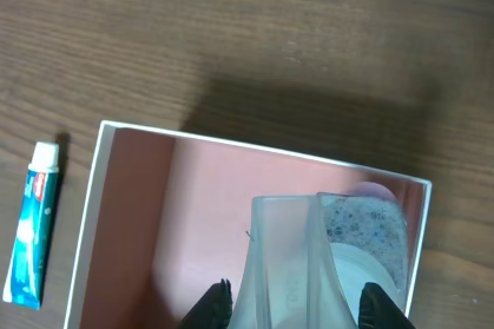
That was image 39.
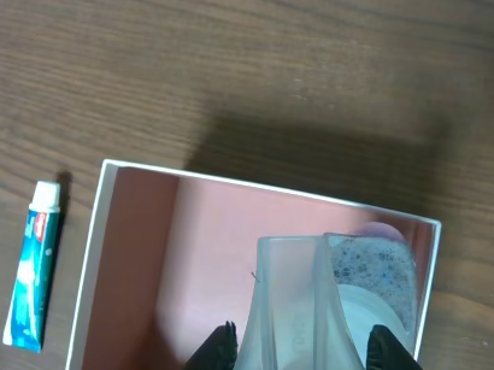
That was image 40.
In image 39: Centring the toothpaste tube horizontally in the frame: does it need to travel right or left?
Right

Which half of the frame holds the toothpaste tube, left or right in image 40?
Left

